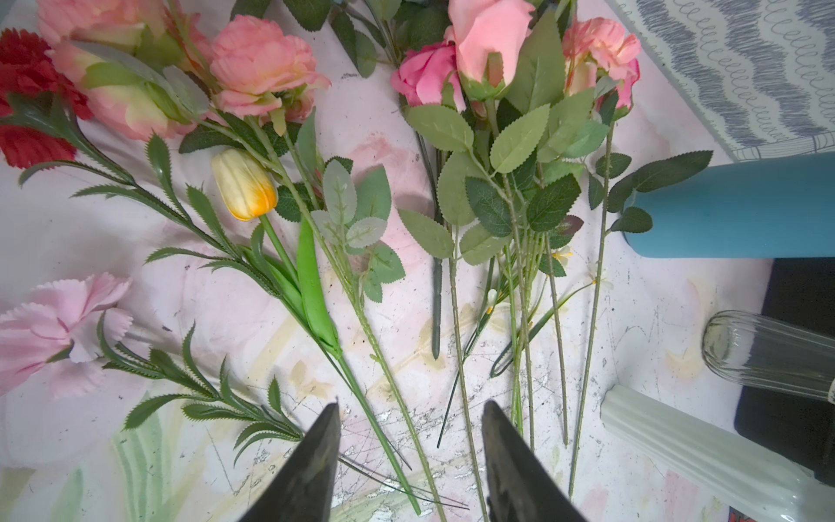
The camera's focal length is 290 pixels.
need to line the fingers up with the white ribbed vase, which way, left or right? Right
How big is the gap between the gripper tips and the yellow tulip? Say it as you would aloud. Seventeen centimetres
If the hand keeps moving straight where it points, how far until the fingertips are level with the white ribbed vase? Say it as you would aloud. Eleven centimetres
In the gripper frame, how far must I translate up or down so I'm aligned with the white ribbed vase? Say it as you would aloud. Down: twenty centimetres
